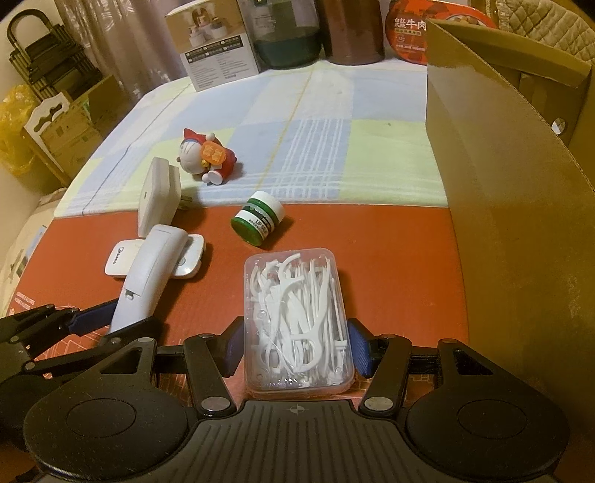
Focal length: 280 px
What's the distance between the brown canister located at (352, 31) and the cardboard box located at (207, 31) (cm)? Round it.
25 centimeters.
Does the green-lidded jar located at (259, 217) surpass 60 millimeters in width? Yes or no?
No.
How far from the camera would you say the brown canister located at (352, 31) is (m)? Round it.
0.34 meters.
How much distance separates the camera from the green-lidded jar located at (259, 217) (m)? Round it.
0.20 meters.
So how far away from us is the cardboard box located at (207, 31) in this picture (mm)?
348 millimeters.
